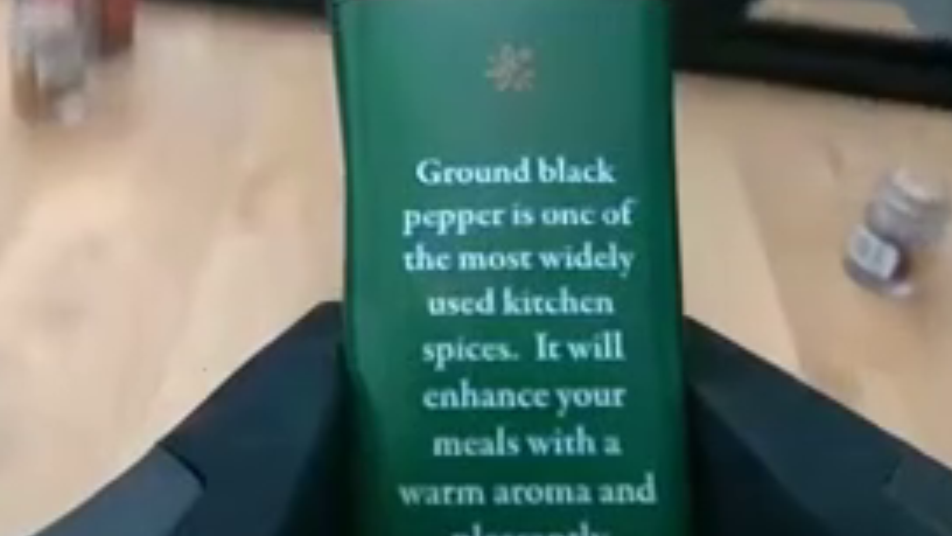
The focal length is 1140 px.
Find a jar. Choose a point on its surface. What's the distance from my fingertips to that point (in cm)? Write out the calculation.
Where the fingertips would meet: at (489, 371), depth ≈ 11.0 cm
Jar: at (908, 211), depth ≈ 56.0 cm
Forward = object depth − fingertip depth = 56.0 − 11.0 = 45.0 cm
Right of the fingertips ≈ 25.0 cm
Down from the fingertips ≈ 0.1 cm
Straight-line distance = √(forward² + right² + down²) = √(45.0² + 25.0² + 0.1²) = 51.5 cm
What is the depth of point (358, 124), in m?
0.092
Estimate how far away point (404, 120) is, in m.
0.091
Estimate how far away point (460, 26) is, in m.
0.093
